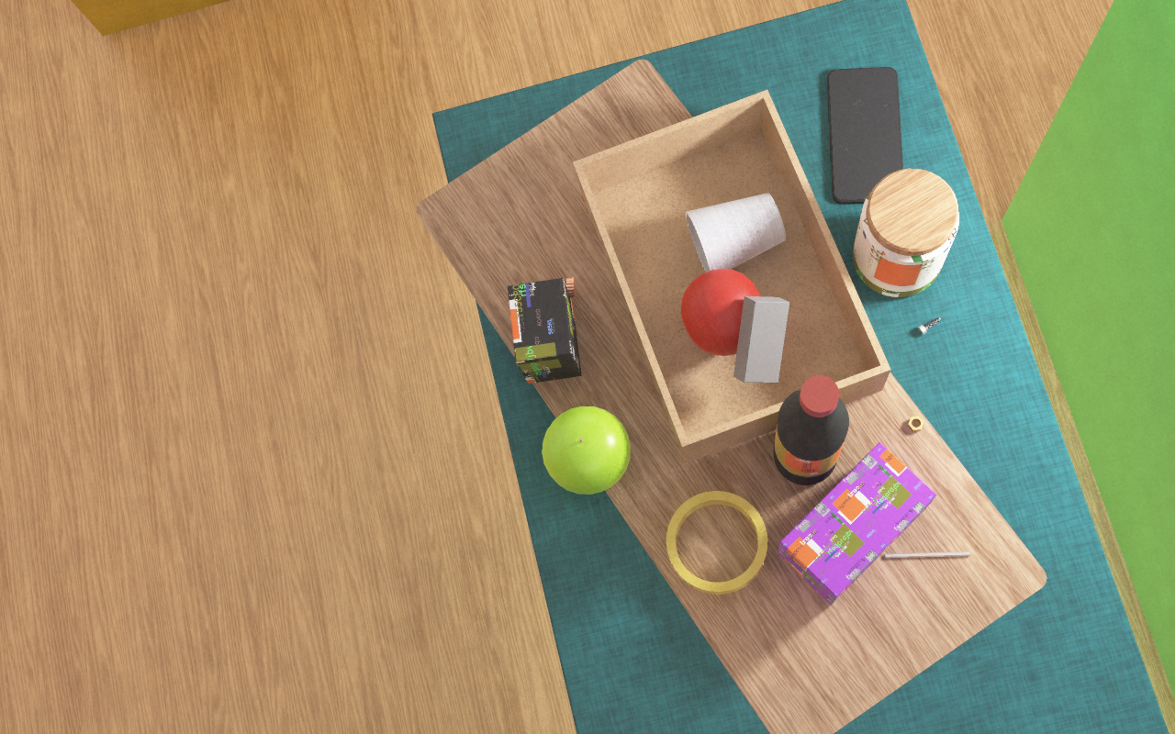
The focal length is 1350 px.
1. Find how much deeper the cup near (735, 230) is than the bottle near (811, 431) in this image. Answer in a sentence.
Along the optical axis, the cup near (735, 230) is offset behind the bottle near (811, 431) by 0.17 m.
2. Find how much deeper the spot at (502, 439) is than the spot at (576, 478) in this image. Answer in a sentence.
Along the optical axis, the spot at (502, 439) is offset behind the spot at (576, 478) by 1.00 m.
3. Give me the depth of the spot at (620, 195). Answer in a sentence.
The spot at (620, 195) appears at a camera distance of 1.36 m.
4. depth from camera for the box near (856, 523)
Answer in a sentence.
The estimated depth of the box near (856, 523) from the camera is 1.18 m.
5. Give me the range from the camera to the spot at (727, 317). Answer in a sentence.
The camera is separated from the spot at (727, 317) by 1.23 m.
